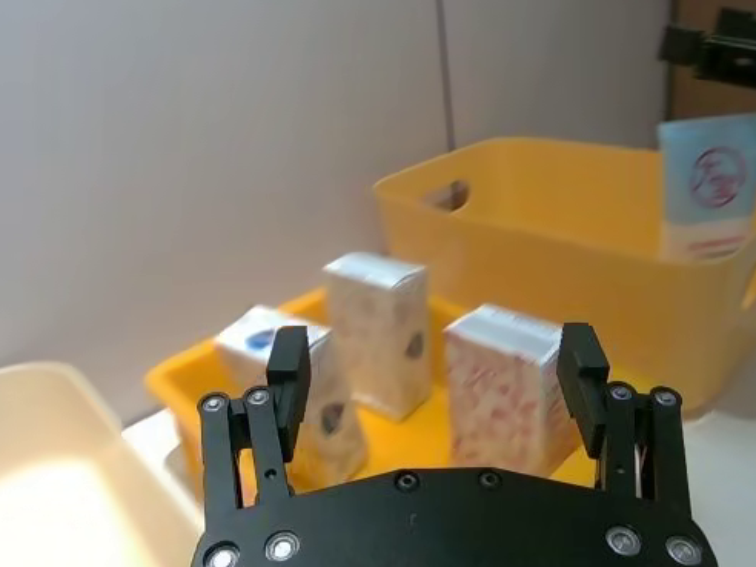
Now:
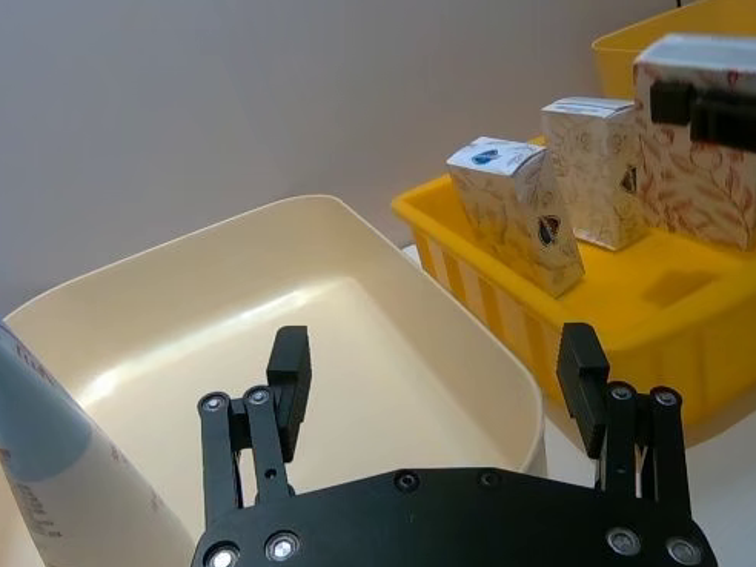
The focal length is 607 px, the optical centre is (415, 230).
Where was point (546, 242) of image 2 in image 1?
[328, 431]
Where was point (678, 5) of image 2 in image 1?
[452, 148]
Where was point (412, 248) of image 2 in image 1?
[170, 411]
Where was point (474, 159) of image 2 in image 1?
[249, 340]
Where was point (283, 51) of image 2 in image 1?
[6, 186]
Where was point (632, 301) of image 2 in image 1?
hidden
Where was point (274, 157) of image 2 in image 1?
out of view
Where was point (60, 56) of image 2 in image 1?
out of view
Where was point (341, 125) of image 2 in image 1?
[84, 273]
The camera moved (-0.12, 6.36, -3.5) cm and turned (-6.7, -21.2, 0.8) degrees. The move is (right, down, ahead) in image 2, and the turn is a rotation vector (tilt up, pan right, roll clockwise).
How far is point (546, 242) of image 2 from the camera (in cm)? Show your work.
Match in image 1: (328, 431)
Lens distortion: small
Without the rotation = (328, 431) rotated by (6.7, 21.2, -0.8) degrees = (557, 356)
Disparity in y = 356 - 242 = 114 px
Pixels from centre = 356 - 230 = 126 px
Depth = (focal length * move down - pixels from centre * move ahead) / disparity = (607 * 6.36 - 126 * (-3.5)) / 114 = (3860.52 - (-441)) / 114 = 4301.52 / 114 = 37.7 cm
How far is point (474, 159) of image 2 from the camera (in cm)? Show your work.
Match in image 1: (249, 340)
Lens distortion: small
Without the rotation = (249, 340) rotated by (6.7, 21.2, -0.8) degrees = (480, 266)
Disparity in y = 266 - 159 = 107 px
Pixels from centre = 266 - 230 = 36 px
Depth = (focal length * move down - pixels from centre * move ahead) / disparity = (607 * 6.36 - 36 * (-3.5)) / 107 = (3860.52 - (-126)) / 107 = 3986.52 / 107 = 37.3 cm
